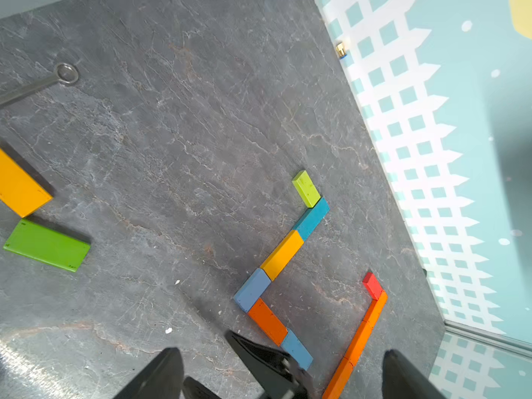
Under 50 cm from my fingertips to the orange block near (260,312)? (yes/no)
yes
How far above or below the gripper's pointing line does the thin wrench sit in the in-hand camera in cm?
9.6 cm up
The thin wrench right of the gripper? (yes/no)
no
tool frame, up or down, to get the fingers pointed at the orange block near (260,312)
down
